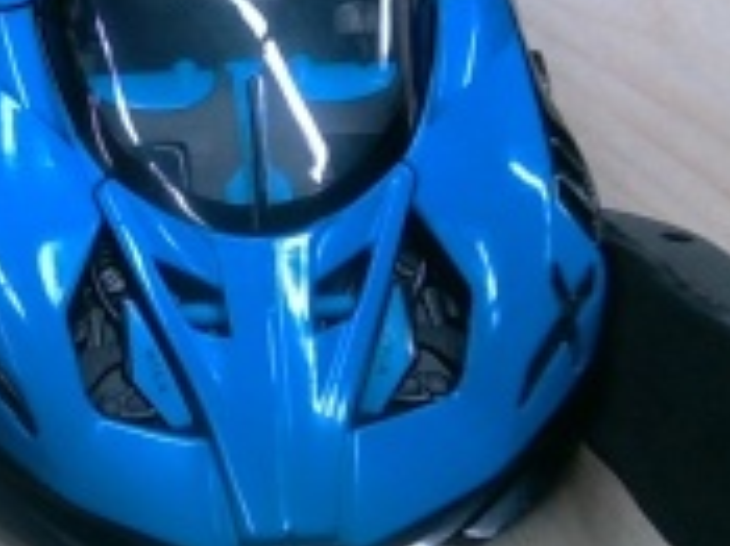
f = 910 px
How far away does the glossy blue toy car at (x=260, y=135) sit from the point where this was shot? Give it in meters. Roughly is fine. 0.08 meters
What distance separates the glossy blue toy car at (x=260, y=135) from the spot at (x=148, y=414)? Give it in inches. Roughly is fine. 1 inch
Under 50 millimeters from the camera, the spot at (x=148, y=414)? no
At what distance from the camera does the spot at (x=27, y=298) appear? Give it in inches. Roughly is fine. 3 inches
